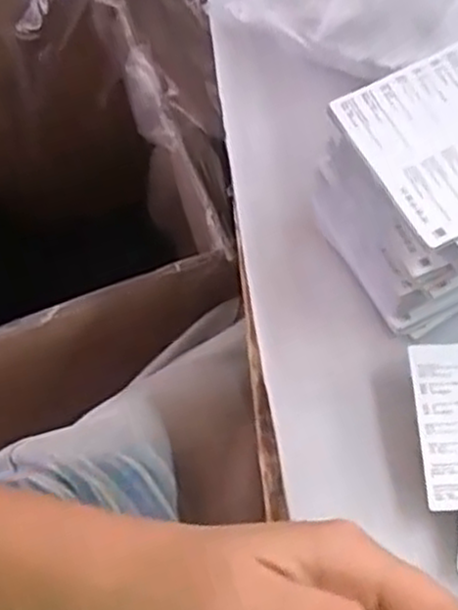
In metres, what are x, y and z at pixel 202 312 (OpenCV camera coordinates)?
(-0.023, 0.007, 0.689)

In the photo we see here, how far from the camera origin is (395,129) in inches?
15.66

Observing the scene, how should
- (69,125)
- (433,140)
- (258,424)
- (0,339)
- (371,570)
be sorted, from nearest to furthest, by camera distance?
(371,570)
(433,140)
(258,424)
(0,339)
(69,125)

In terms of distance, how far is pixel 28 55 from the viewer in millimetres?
897

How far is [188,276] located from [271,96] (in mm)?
207

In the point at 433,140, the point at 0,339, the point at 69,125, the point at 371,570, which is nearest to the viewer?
the point at 371,570

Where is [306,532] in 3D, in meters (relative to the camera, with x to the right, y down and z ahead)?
(0.025, 0.073, 0.248)

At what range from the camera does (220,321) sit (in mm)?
685

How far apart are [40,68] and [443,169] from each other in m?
0.64

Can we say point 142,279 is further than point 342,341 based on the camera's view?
Yes

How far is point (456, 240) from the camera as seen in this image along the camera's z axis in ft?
1.22

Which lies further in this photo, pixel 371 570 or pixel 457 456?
pixel 457 456

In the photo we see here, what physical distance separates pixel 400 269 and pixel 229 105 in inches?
7.66

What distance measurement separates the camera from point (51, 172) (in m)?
1.07

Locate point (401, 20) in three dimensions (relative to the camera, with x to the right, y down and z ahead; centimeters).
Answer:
(10.5, -17.4, 47.0)

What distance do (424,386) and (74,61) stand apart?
0.65 meters

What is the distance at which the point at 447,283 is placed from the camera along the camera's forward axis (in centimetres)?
40.8

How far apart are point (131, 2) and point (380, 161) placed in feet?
1.91

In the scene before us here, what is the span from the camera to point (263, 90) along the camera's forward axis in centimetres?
51.9

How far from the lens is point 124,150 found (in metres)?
1.03

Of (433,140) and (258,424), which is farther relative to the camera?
(258,424)

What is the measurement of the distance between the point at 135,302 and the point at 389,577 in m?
0.47

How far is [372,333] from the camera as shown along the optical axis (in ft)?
1.47
